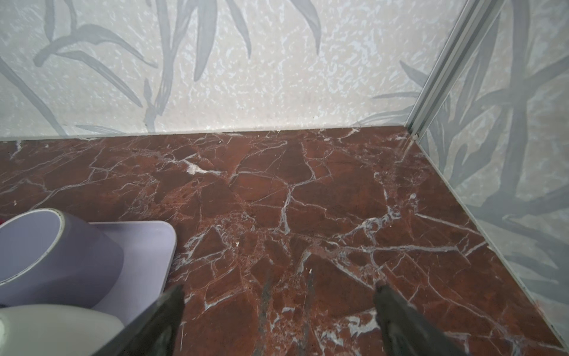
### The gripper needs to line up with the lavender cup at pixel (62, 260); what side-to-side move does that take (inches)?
8.0 to the left

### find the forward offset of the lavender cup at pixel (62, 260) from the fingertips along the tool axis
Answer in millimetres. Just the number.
80

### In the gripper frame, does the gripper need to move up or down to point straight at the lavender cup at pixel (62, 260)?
down

